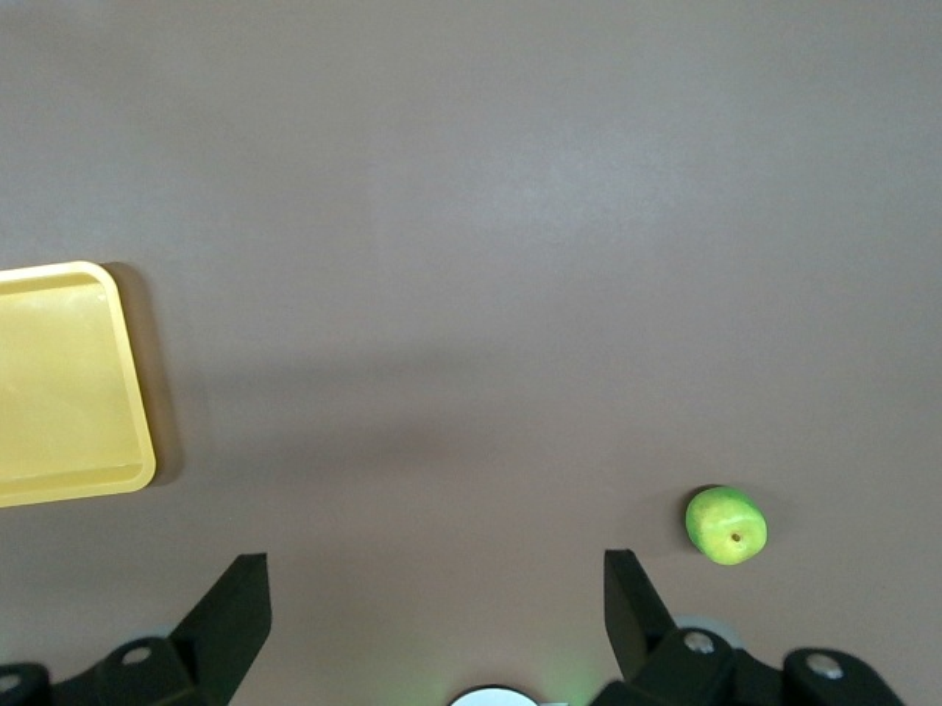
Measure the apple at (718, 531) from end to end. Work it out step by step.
Physical size: about 7.8 cm
Edges: (699, 551), (750, 500)
Apparent size = sqrt((750 - 699)^2 + (551 - 500)^2) = 72 px
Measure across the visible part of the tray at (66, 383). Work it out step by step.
Physical size: about 26.7 cm
Edges: (51, 265), (80, 497)
Apparent size = sqrt((80 - 51)^2 + (497 - 265)^2) = 234 px
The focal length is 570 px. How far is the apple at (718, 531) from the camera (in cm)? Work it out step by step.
Distance = focal length * physical size / apparent size = 570 * 7.8 / 72 = 61.8 cm
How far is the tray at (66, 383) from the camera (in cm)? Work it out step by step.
Distance = focal length * physical size / apparent size = 570 * 26.7 / 234 = 65.0 cm
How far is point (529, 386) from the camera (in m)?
0.649
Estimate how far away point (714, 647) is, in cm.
10.1
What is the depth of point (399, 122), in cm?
60.3
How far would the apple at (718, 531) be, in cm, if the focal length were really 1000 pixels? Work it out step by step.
Distance = focal length * physical size / apparent size = 1000 * 7.8 / 72 = 108.3 cm
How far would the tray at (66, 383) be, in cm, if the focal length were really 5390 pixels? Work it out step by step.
Distance = focal length * physical size / apparent size = 5390 * 26.7 / 234 = 615.0 cm
